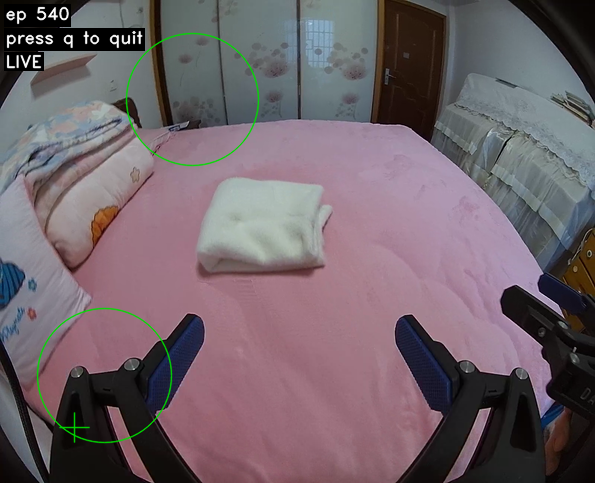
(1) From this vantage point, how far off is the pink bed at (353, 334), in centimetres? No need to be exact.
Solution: 36 cm
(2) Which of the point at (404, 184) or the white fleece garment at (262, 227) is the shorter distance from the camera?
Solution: The white fleece garment at (262, 227)
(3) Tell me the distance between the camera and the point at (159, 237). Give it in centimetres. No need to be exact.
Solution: 56 cm
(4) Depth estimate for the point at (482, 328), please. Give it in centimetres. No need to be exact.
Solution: 34 cm
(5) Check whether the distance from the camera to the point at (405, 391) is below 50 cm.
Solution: Yes
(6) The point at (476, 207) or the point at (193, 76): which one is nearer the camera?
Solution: The point at (476, 207)
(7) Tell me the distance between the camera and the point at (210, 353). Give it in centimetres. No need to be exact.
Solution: 35 cm
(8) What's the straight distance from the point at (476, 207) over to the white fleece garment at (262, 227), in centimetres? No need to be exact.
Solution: 75 cm
